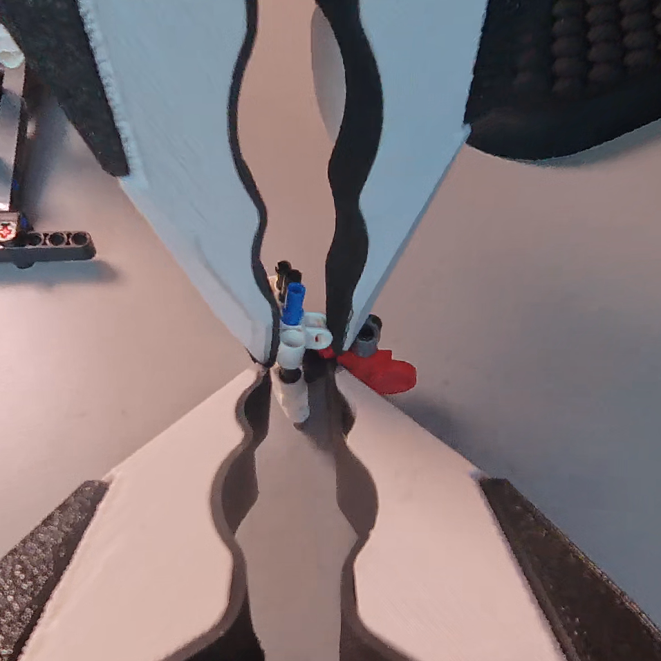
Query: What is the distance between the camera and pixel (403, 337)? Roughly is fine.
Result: Approx. 0.21 meters.
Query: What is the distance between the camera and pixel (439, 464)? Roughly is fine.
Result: Approx. 0.10 meters.
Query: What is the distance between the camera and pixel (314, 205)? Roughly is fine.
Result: Approx. 0.24 meters.
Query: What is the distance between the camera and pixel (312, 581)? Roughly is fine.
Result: Approx. 0.15 meters.
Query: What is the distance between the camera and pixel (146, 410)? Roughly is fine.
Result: Approx. 0.18 meters.
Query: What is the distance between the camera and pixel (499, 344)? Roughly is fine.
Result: Approx. 0.21 meters.
